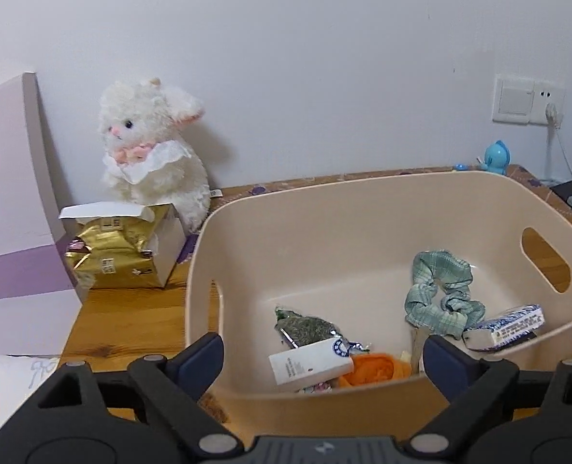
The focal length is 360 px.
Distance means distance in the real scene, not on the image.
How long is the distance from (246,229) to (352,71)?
32.8cm

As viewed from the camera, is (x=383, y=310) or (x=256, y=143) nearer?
(x=383, y=310)

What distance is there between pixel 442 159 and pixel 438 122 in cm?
7.0

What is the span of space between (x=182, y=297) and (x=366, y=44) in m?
0.428

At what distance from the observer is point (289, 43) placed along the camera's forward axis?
473 mm

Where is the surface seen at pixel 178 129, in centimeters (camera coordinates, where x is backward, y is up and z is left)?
(-46.5, 14.0, 14.9)

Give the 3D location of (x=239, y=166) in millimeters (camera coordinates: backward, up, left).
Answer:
(-578, 106, 77)

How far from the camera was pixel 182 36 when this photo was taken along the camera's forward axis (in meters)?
0.456

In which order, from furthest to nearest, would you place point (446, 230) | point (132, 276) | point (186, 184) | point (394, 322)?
point (186, 184) > point (132, 276) > point (446, 230) > point (394, 322)

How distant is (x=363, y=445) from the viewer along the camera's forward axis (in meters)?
0.057

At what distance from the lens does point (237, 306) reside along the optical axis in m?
0.319

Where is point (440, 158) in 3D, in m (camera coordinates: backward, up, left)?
(-0.581, 0.133, -0.266)

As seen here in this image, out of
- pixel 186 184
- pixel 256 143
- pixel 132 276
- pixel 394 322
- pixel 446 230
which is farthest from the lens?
pixel 256 143

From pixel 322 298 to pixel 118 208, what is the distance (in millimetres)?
242

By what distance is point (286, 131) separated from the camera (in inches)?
21.64

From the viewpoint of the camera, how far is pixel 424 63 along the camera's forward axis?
491mm

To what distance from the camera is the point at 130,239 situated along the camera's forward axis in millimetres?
393

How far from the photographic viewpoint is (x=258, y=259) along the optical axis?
1.105 ft

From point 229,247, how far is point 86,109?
0.397 metres

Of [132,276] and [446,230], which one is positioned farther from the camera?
[132,276]

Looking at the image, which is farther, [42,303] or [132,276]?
[42,303]

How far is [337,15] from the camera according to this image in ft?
1.477

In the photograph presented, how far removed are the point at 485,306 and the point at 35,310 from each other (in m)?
0.739
